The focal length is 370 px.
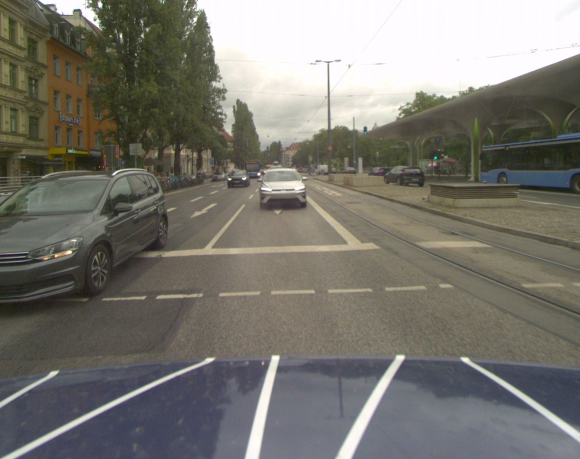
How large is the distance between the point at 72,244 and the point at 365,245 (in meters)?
5.49

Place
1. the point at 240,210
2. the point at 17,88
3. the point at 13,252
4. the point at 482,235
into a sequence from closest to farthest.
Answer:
the point at 13,252, the point at 482,235, the point at 240,210, the point at 17,88

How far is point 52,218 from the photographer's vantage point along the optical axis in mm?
6044

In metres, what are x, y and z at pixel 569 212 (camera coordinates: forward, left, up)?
(12.29, -8.96, 0.61)

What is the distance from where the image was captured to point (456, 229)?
9642 millimetres

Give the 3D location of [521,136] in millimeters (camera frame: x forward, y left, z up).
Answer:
(77803, -48859, 19833)

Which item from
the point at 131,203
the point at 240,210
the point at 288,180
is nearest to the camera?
the point at 131,203

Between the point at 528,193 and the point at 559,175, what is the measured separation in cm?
168

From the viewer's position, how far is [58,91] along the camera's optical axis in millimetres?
32563

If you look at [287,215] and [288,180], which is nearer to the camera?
[287,215]

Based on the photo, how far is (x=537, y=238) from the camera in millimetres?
7831

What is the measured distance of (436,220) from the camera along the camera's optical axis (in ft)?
37.1

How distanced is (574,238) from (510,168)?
1854 cm

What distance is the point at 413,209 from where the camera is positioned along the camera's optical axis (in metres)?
13.1

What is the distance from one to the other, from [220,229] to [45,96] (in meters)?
30.4

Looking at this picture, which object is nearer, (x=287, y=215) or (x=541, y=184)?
(x=287, y=215)

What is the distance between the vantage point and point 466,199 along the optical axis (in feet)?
44.2

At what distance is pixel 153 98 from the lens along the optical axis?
27664 millimetres

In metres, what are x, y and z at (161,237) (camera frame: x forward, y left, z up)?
(7.58, 2.65, -0.13)

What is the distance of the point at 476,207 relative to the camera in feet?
38.3

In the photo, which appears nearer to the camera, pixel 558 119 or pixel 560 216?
pixel 560 216

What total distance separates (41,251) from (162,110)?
100ft

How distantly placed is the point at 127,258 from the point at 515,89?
24506 mm
